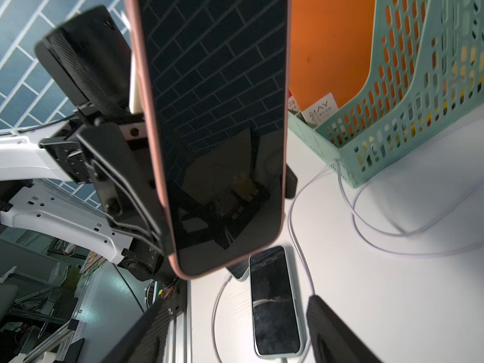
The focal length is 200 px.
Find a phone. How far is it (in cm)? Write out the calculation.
Pixel: (275, 309)
Endpoints: (252, 305), (296, 299)
Size in the image = √((296 − 252)² + (305 − 299)²) = 44 px
Physical size ≈ 7.3 cm
Depth = focal length × physical size / size in the image = 200 × 7.3 / 44 = 33.2 cm
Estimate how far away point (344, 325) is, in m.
0.072
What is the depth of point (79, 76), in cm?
16.9
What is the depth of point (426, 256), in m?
0.246
